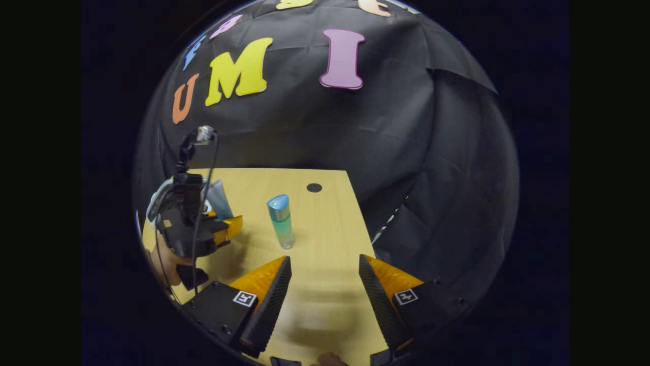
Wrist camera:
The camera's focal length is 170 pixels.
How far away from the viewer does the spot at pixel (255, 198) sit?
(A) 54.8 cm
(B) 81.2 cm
A
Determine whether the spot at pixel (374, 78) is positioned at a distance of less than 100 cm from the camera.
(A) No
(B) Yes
B
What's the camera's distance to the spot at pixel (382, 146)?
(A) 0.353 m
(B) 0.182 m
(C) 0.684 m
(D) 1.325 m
C
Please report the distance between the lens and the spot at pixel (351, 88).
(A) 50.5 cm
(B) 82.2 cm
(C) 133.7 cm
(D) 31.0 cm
A
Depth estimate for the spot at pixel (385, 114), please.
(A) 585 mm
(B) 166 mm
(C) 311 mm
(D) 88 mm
A
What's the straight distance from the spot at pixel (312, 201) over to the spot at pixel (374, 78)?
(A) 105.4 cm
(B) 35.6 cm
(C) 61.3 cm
C
